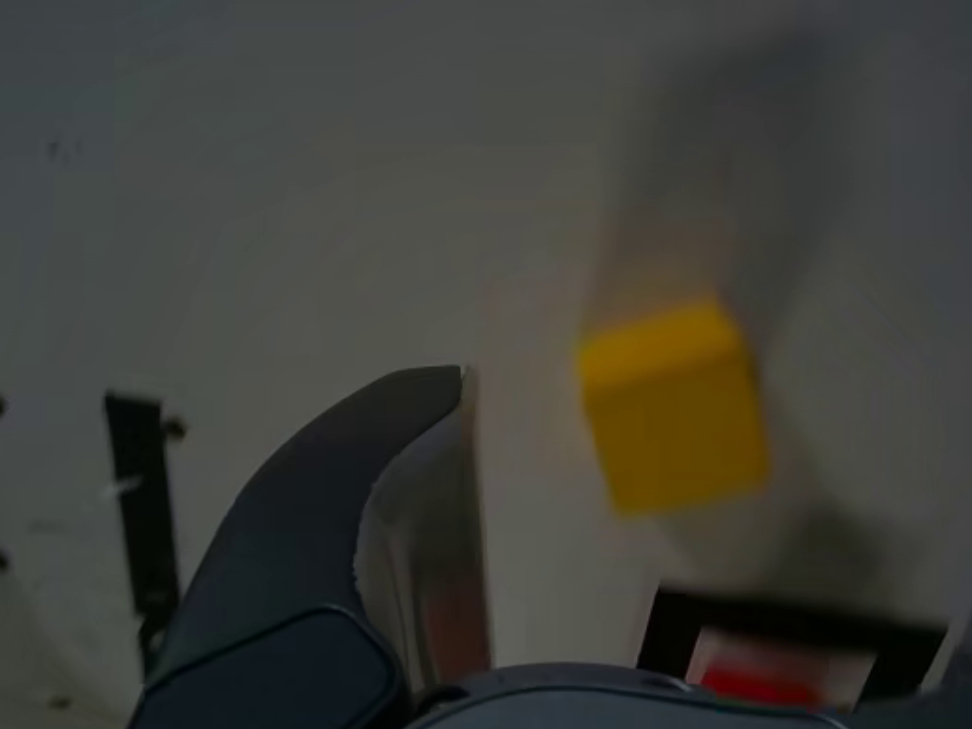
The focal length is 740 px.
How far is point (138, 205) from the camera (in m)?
0.21
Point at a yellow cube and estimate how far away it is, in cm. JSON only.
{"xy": [666, 378], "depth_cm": 18.2}
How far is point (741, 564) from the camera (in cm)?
24.3
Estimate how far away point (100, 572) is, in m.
0.28
